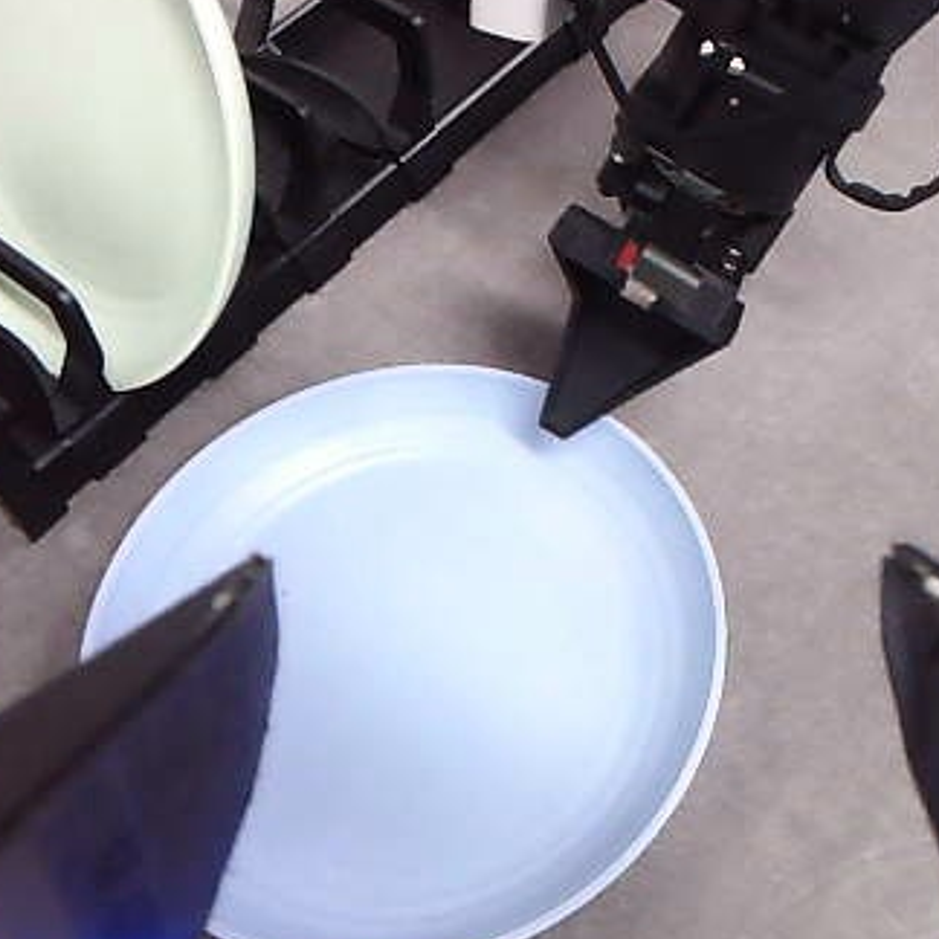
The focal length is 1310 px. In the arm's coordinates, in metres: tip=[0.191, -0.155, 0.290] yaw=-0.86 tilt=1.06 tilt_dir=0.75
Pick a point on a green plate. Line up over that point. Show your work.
Green plate: pixel (59, 79)
Going straight down, the gripper lands: below the image
Offset right in the image ≈ -0.195 m
Offset up in the image ≈ 0.304 m
Image right, in the arm's axes = (cos(yaw), sin(yaw)) = (cos(-0.86), sin(-0.86)) = (0.652, -0.758)
Image up, in the arm's axes = (-sin(yaw), cos(yaw)) = (0.758, 0.652)
Move = offset right × image right + offset up × image up = -0.195 × (0.652, -0.758) + 0.304 × (0.758, 0.652) = (0.103, 0.346) m
Target = tip + move = (0.191, -0.155) + (0.103, 0.346) = (0.294, 0.191) m
Length of the move = √(0.103² + 0.346²) = 0.361 m
Lined up already (within 0.02 m)? 0.361 ≥ 0.02, so no
